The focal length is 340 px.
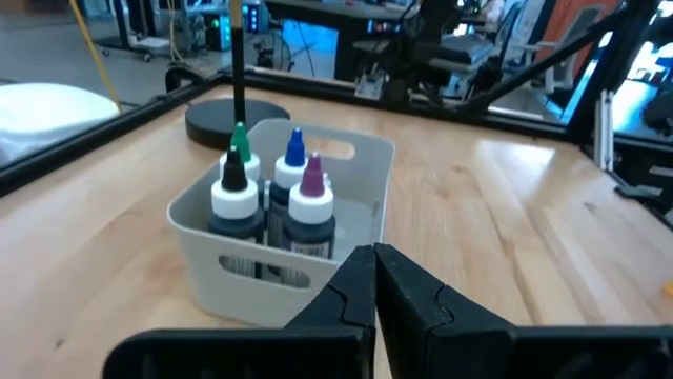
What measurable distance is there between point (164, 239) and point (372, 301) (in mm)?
286

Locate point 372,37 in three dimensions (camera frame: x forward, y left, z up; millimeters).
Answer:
(1035, -103, 475)

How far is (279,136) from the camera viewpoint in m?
0.36

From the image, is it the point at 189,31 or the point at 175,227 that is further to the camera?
the point at 189,31

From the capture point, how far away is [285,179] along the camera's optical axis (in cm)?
23.2

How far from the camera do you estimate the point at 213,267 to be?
0.21 m

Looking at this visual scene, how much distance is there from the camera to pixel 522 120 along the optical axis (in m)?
0.70

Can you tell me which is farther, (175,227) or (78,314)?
(78,314)

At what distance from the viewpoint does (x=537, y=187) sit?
0.48 metres

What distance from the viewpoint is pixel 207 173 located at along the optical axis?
0.26 m

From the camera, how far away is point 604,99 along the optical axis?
0.61 meters

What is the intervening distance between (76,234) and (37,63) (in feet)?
13.49

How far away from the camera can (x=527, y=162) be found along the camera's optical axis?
55.6 cm

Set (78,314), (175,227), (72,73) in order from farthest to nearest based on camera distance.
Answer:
(72,73), (78,314), (175,227)

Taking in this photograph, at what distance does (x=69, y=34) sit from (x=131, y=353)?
5.81m

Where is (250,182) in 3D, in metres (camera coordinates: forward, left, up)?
(0.207, 0.054, 0.006)

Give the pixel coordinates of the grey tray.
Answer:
(282, 212)

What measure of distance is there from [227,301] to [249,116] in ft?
1.11
